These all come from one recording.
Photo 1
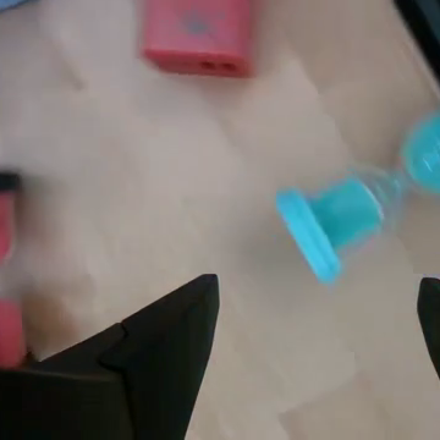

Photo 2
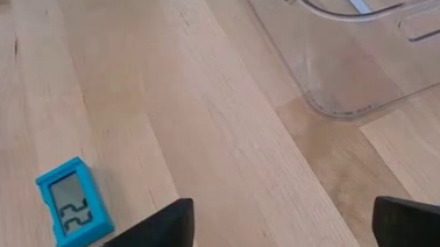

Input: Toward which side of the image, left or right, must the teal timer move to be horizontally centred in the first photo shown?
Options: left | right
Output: left
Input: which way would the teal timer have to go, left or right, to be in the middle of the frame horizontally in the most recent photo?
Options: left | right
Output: right
